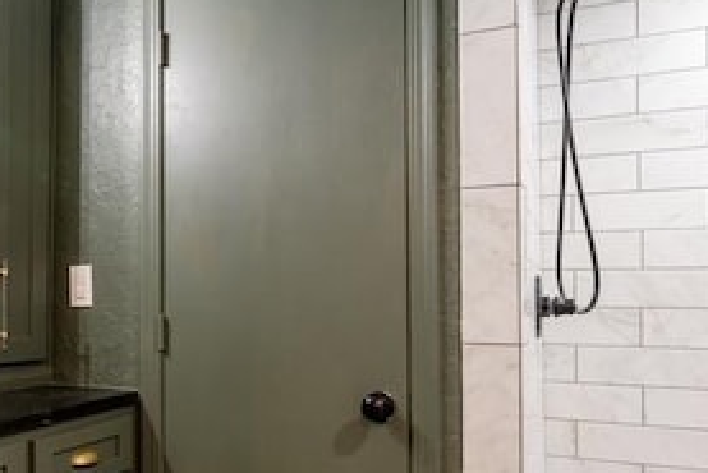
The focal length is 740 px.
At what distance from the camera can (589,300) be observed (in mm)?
2671

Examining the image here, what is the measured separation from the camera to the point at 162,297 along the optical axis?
2077mm

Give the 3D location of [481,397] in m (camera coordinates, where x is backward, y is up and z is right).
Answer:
(-1.84, -0.39, 0.28)

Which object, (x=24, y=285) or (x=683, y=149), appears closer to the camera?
(x=24, y=285)

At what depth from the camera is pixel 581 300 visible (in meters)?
2.69

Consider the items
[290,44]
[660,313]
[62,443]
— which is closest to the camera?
[62,443]

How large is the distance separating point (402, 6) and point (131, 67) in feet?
2.64

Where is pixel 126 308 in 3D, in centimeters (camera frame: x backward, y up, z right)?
(-212, -21, -68)

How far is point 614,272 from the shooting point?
2.66 meters

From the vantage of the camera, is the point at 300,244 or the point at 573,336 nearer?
the point at 300,244

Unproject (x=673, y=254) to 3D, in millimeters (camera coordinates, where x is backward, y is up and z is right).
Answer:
(-2624, -69, 959)

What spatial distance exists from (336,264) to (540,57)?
3.74 ft

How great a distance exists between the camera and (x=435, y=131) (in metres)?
1.92

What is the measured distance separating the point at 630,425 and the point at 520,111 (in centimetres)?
126

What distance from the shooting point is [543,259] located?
263 centimetres

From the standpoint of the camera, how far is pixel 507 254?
6.06 ft

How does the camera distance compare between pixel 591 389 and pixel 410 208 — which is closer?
pixel 410 208

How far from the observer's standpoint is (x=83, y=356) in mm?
2143

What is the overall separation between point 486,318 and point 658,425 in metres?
1.06

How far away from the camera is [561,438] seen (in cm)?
266

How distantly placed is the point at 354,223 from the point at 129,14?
97cm

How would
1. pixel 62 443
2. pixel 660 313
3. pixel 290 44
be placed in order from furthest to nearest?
pixel 660 313, pixel 290 44, pixel 62 443

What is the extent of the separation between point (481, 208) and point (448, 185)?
0.33 ft
